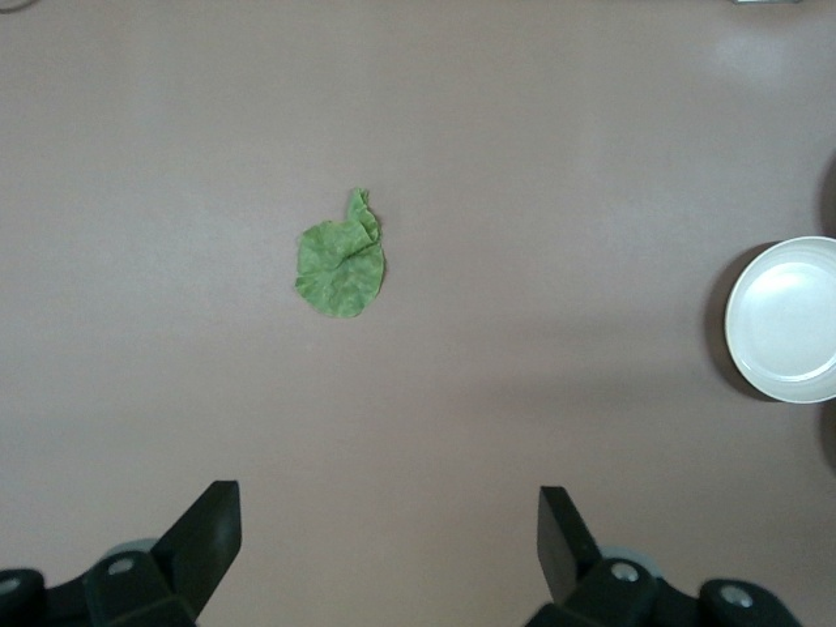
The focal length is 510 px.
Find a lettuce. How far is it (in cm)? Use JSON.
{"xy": [341, 264], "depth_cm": 59.5}
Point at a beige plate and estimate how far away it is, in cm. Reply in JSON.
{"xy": [785, 320], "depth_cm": 60.5}
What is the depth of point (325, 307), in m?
0.60
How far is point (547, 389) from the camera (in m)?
0.62
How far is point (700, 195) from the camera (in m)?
0.60
